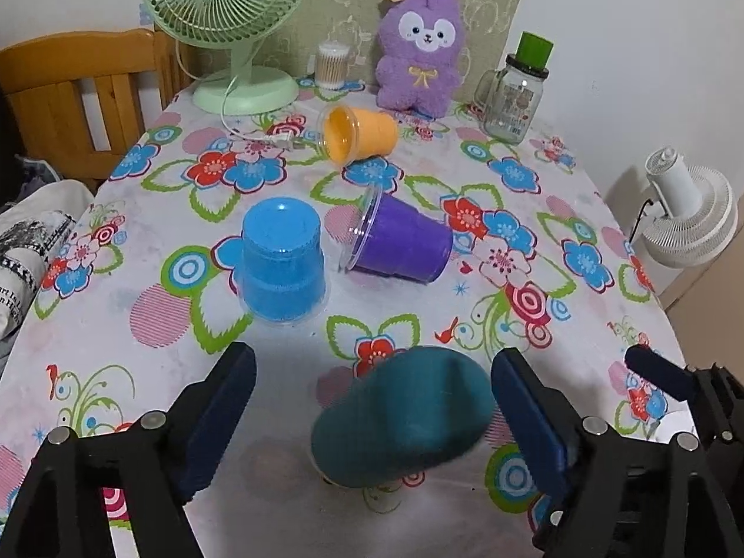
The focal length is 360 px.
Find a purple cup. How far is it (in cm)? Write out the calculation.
Location: (400, 241)
Endpoints: (359, 228), (450, 254)
Apparent span = sqrt((450 - 359)^2 + (254 - 228)^2) = 95 px
Real span: about 7.8 cm
Distance from the camera = focal length * real span / apparent span = 360 * 7.8 / 95 = 29.6 cm
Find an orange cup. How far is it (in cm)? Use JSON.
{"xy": [362, 133], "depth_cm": 38.9}
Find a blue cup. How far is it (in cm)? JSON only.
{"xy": [282, 261], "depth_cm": 23.1}
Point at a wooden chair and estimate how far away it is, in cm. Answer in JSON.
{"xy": [79, 93], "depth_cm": 54.7}
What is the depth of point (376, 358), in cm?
27.1
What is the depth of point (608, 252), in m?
0.42
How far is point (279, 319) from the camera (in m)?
0.27
